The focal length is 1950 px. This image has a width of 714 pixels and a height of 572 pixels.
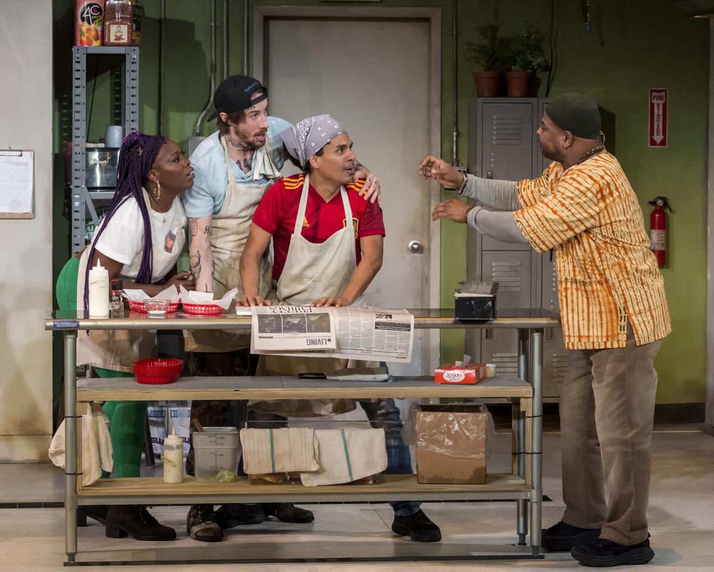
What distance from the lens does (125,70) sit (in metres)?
9.85

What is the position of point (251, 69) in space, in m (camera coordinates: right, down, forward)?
(-0.61, -1.26, 11.40)

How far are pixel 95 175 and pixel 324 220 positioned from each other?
2727mm

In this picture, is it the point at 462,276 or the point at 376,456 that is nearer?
the point at 376,456

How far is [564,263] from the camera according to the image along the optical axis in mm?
6762

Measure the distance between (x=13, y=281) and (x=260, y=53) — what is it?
2.32m

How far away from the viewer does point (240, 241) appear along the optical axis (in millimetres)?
7953

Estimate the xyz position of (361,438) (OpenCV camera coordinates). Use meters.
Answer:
(0.02, 0.53, 6.87)

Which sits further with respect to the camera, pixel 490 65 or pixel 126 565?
pixel 490 65

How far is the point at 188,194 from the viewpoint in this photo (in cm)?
775

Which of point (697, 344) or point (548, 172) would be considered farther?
point (697, 344)

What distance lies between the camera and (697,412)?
40.0ft

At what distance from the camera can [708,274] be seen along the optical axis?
12070 mm

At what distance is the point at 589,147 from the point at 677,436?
16.2ft

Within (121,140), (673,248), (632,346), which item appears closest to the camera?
(632,346)

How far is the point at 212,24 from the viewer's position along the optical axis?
37.2 feet

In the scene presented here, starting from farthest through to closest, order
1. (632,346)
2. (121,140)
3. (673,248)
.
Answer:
(673,248) > (121,140) > (632,346)

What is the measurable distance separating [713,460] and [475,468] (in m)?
3.71

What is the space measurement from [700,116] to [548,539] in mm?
5475

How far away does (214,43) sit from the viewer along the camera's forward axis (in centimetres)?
1135

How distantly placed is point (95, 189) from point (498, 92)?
262cm

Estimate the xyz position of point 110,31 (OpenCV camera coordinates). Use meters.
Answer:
(-1.24, -1.28, 9.81)

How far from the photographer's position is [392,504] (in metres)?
7.57
